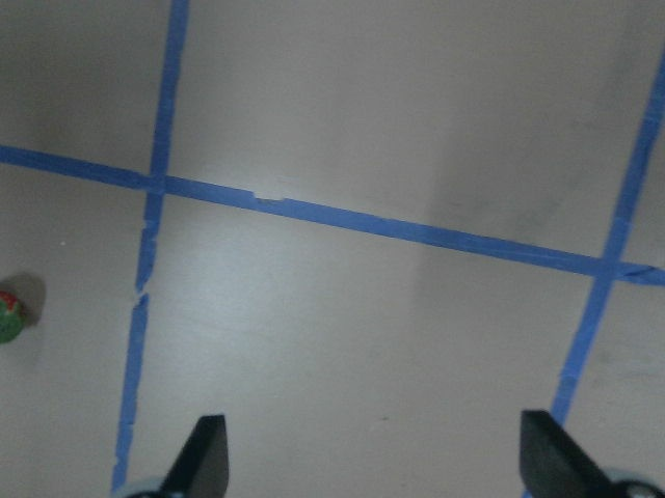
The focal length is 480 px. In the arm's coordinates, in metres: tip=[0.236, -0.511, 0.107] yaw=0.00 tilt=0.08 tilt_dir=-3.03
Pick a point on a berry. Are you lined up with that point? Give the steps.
Berry: pixel (9, 315)
Where the gripper would land: (373, 331)
Gap right in the picture ≈ -0.209 m
Gap up in the picture ≈ 0.012 m
Picture right, in the arm's axes = (cos(yaw), sin(yaw)) = (cos(0.00), sin(0.00)) = (1.000, 0.000)
Picture up, in the arm's axes = (-sin(yaw), cos(yaw)) = (0.000, 1.000)
Move = gap right × picture right + gap up × picture up = -0.209 × (1.000, 0.000) + 0.012 × (0.000, 1.000) = (-0.209, 0.012) m
Target = tip + move = (0.236, -0.511) + (-0.209, 0.012) = (0.027, -0.499) m
Length of the move = √((-0.209)² + 0.012²) = 0.209 m
Lined up (within 0.02 m)? 0.209 ≥ 0.02, so no
